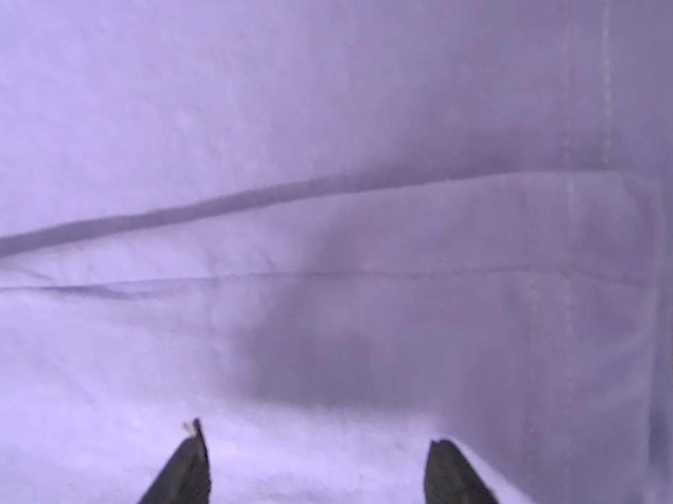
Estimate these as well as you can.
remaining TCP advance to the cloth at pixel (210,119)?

3.9 cm.

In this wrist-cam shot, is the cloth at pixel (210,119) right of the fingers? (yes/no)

No.

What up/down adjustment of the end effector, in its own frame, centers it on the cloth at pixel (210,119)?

Up: 5.3 cm.

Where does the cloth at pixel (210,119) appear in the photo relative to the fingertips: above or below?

Above.

